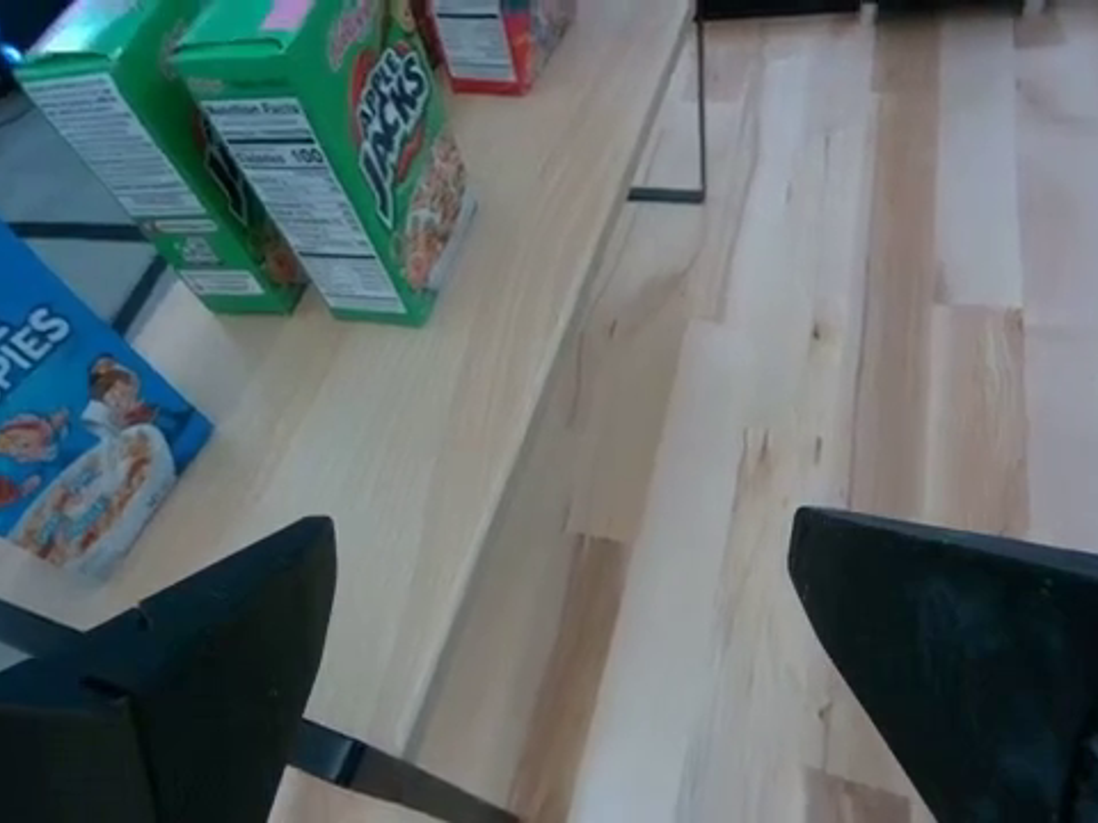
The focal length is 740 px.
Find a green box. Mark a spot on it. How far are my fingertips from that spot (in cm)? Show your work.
Where the fingertips would meet: pixel (560, 548), depth: about 11.0 cm
Green box: pixel (305, 69), depth: about 21.2 cm
Forward = object depth - fingertip depth = 21.2 - 11.0 = 10.2 cm
Right of the fingertips: about -6.4 cm
Down from the fingertips: about -12.0 cm
Total distance = sqrt(forward^2 + right^2 + down^2) = sqrt(10.2^2 + (-6.4)^2 + (-12.0)^2) = 17.0 cm
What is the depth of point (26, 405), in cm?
22.8
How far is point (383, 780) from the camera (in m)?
0.205
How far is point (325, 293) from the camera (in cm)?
30.1
